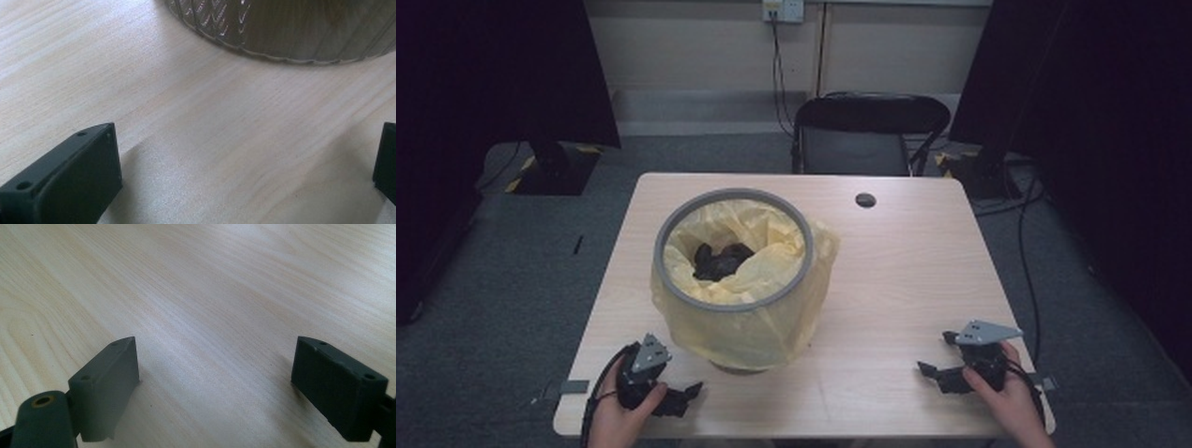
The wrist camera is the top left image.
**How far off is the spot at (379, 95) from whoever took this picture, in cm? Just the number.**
11

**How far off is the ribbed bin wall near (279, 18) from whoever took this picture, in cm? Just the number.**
9

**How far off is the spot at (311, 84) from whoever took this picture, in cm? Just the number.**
11

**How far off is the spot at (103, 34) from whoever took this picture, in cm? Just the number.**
13

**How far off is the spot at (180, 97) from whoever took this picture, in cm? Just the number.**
11

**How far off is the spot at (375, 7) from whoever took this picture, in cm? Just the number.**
8

